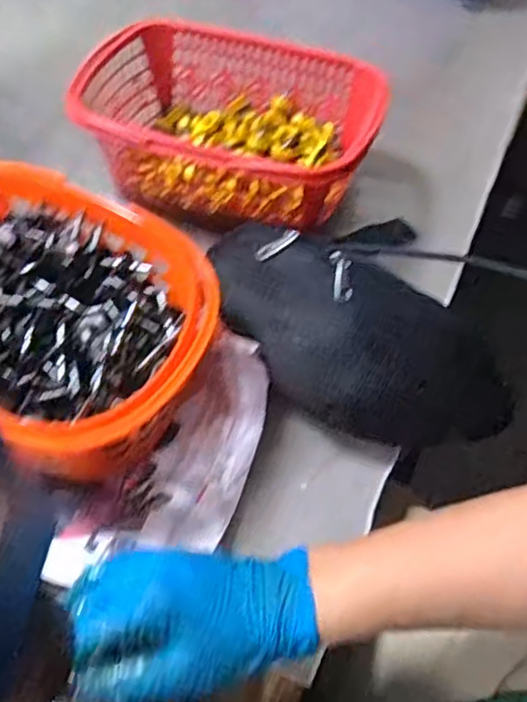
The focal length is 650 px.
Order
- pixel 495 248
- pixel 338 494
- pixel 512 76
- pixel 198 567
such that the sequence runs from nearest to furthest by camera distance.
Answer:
pixel 198 567 < pixel 338 494 < pixel 512 76 < pixel 495 248

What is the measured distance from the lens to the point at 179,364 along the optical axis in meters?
0.433

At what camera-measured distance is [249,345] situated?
500 mm

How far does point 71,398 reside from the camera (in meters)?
0.442

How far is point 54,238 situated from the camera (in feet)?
1.600

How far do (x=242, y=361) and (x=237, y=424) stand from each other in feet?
0.161

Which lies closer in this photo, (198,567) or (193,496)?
(198,567)

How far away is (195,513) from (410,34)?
74.7 cm

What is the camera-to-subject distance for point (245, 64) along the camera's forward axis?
678 mm

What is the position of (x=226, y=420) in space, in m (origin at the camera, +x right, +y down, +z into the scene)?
(-0.029, 0.055, 0.511)

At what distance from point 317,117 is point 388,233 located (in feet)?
0.480

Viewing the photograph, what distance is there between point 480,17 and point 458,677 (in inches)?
33.39

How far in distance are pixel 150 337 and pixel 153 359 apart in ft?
0.070

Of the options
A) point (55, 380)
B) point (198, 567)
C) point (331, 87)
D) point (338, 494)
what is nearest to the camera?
point (198, 567)

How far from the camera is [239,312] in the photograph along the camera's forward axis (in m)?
0.529

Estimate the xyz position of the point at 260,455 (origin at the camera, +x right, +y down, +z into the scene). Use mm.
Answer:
(-3, 81, 505)

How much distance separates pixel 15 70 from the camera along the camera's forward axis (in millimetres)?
800

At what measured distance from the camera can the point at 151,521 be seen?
18.07 inches

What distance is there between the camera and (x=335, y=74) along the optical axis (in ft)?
2.111

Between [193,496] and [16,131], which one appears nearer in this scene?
[193,496]

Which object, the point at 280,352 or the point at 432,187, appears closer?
the point at 280,352

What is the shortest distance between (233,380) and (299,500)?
0.105 metres

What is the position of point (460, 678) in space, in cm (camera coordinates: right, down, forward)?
(13.7, 22.8, 46.4)
